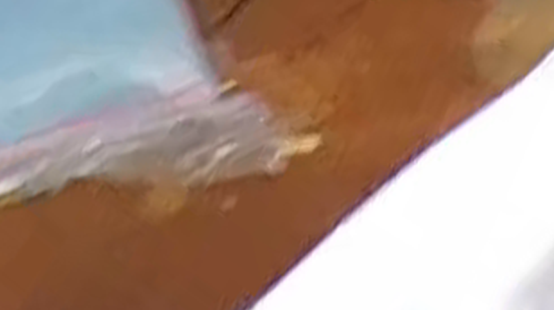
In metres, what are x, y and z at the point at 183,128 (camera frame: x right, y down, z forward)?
(-0.077, -0.023, 1.056)

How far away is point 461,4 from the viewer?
3.951 feet

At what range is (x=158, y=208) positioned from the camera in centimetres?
104.6

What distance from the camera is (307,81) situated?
3.618ft

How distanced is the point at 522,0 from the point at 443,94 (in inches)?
5.42

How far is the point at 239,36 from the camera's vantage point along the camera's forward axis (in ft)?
4.478

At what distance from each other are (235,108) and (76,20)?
23.6cm

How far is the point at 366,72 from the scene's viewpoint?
107.9 centimetres

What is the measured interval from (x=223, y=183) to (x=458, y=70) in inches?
9.09

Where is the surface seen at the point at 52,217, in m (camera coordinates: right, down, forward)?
(-0.182, 0.051, 1.042)

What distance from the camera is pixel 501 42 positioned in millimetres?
1169

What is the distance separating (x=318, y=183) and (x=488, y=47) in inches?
9.88

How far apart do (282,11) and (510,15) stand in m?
0.274

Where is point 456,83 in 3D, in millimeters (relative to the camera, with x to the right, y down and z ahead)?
(157, -63, 1089)

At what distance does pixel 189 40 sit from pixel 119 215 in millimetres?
223

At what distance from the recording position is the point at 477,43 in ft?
3.885

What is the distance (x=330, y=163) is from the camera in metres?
1.039

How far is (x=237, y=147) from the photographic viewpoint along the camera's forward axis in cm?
104.9
